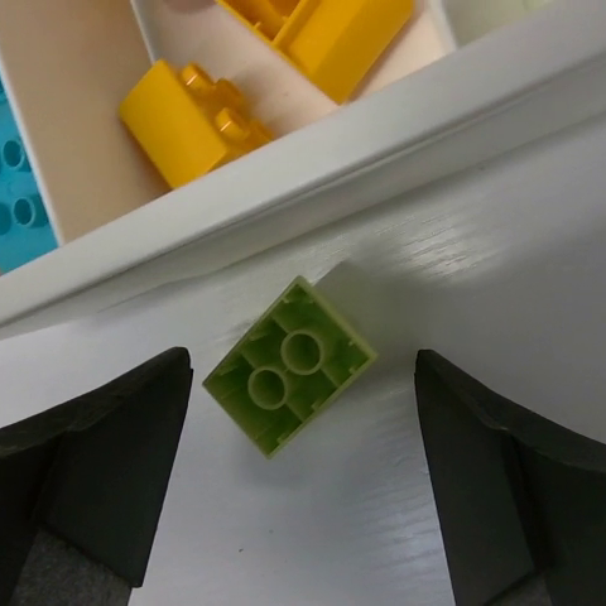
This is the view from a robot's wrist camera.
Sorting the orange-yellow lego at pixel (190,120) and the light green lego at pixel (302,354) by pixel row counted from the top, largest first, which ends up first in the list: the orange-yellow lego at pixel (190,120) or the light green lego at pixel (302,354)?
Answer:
the light green lego
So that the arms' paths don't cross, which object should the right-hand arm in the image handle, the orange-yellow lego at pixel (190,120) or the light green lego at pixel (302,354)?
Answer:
the light green lego
